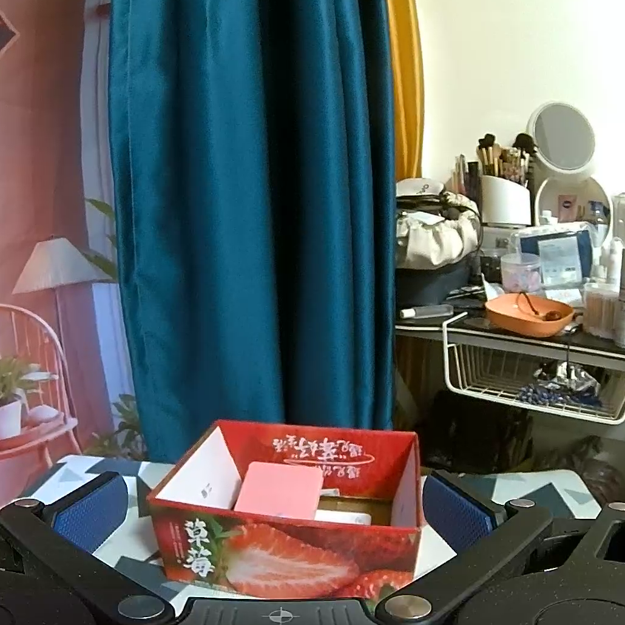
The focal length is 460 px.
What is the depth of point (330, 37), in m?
0.53
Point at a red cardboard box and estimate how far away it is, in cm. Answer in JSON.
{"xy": [258, 555], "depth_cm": 47.0}
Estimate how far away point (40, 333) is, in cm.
104.8
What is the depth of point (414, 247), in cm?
75.4
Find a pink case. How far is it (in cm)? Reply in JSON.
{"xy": [274, 489], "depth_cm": 58.8}
